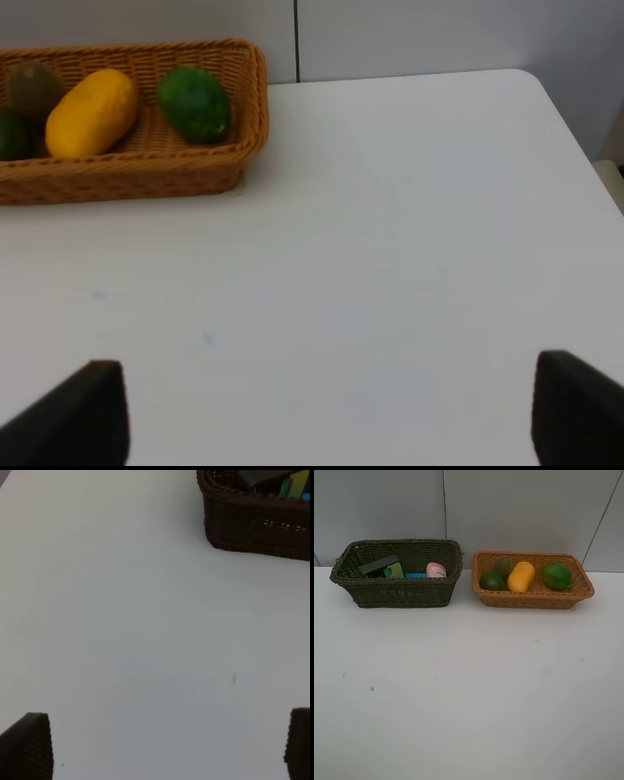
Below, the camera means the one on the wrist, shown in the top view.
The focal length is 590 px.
Guess how far the orange basket at pixel (127, 179) is from the lens.

51.3cm

Guess how far pixel (134, 105) is from the lens.

59.9cm

Guess how far pixel (169, 201) is from the lens.

54.5cm

Guess how far pixel (51, 118) is from the lens.

54.4cm

